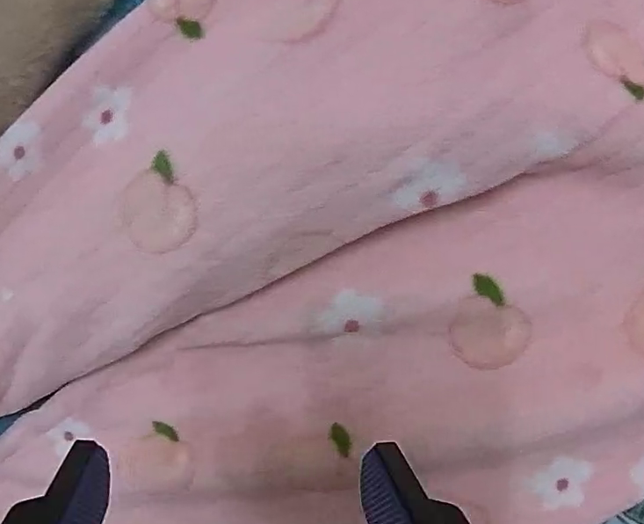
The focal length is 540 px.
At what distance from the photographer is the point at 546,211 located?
0.243 m

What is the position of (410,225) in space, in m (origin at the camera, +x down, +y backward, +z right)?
(-0.017, -0.252, 0.042)

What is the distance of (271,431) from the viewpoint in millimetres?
273

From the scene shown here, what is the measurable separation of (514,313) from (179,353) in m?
0.172

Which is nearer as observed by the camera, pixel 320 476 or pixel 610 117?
pixel 610 117

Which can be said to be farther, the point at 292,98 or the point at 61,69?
the point at 61,69

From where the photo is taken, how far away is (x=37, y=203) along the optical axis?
0.847ft

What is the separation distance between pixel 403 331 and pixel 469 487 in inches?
3.63

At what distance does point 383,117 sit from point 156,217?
0.114 metres

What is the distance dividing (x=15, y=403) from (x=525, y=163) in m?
0.315

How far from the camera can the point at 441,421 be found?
259 millimetres

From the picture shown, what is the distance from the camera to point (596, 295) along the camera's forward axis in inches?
9.56

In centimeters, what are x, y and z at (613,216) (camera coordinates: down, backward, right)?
(-2.4, -23.6, 14.3)

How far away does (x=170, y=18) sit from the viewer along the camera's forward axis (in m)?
0.254

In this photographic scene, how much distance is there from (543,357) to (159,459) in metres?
0.215

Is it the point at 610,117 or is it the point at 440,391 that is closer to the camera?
the point at 610,117

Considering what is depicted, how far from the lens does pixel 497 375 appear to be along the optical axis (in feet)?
0.832

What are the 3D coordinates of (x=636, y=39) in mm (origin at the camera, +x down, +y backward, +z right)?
(-110, -218, 159)

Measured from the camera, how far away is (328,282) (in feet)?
0.849

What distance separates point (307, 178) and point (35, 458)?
0.251 meters

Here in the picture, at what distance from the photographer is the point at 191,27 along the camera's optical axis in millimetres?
253
